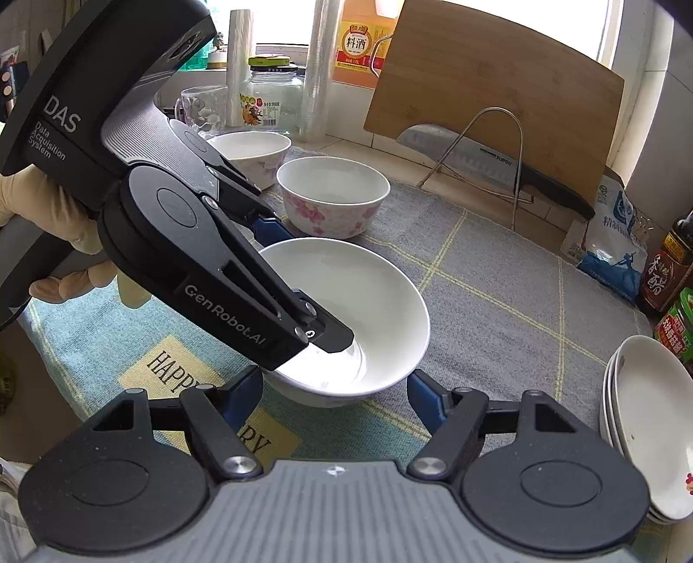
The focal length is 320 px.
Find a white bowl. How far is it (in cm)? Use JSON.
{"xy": [347, 190], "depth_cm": 33.1}
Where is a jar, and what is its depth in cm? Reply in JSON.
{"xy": [273, 90], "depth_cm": 44.7}
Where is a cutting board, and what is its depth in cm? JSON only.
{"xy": [455, 61], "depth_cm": 33.8}
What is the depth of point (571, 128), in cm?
30.8
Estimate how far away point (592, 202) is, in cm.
32.9
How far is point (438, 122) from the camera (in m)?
0.381
